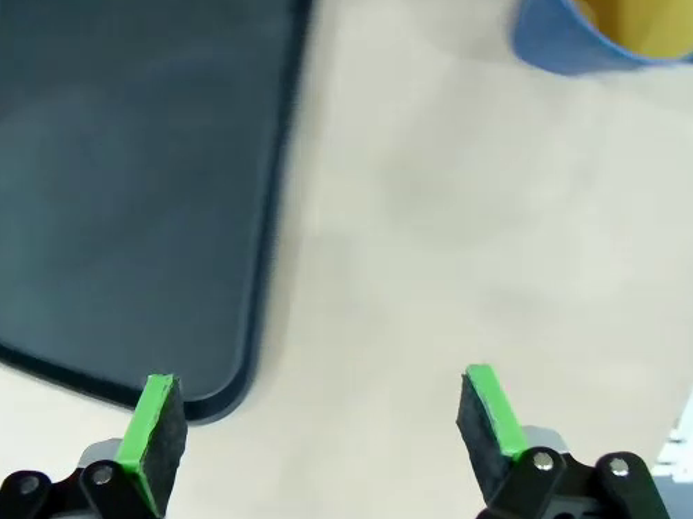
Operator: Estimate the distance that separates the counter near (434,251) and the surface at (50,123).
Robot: 26.3 cm
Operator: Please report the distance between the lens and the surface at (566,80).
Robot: 25.7 cm
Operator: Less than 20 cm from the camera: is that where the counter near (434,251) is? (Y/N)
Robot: N
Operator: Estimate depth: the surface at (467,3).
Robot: 25.4 cm
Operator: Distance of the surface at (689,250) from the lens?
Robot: 27.0 cm
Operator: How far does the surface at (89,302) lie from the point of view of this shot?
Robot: 30.8 cm
